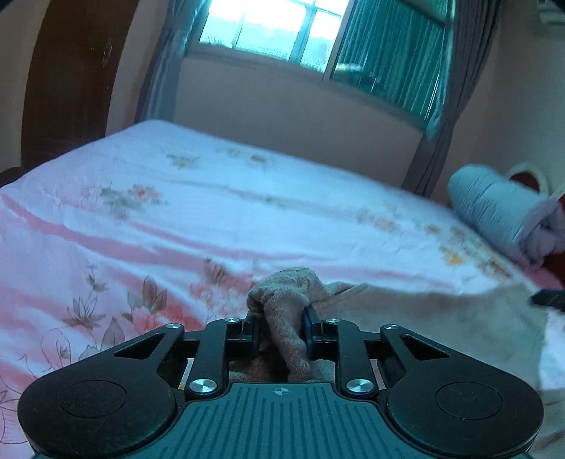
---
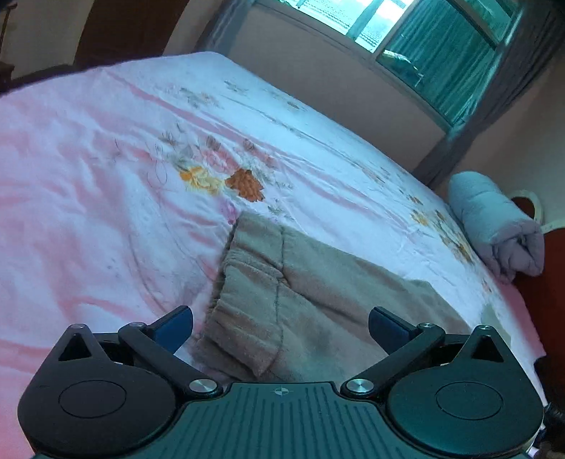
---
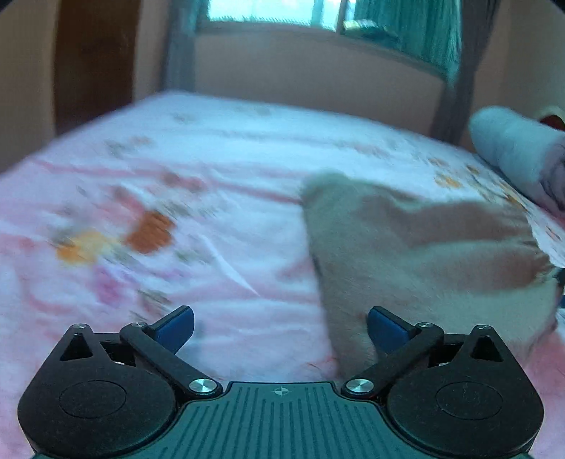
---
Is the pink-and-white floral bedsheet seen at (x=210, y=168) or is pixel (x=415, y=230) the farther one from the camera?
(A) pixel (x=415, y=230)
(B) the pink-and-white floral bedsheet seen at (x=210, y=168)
B
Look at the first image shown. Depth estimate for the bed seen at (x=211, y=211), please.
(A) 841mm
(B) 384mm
B
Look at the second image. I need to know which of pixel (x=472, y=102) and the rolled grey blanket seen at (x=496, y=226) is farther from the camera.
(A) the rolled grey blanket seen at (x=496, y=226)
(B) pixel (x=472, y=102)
B
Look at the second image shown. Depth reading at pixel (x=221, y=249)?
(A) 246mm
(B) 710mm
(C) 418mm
A
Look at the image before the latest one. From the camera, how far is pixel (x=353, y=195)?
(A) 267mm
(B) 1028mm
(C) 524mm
C
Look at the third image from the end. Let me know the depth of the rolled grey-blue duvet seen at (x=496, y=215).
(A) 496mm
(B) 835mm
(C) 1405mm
B
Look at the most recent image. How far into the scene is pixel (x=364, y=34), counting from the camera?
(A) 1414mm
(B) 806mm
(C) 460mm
A
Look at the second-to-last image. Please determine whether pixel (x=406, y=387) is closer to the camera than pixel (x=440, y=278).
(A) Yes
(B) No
A
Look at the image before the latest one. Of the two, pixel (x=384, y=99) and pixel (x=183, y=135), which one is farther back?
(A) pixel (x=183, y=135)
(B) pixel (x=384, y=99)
B
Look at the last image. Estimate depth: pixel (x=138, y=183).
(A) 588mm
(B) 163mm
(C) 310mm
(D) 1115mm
C
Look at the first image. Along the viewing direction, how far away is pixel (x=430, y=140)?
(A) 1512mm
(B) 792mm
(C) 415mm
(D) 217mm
A
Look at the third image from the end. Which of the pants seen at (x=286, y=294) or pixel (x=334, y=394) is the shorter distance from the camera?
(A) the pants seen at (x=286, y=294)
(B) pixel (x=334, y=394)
B
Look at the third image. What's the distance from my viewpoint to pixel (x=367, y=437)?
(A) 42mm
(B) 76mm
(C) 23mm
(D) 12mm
A
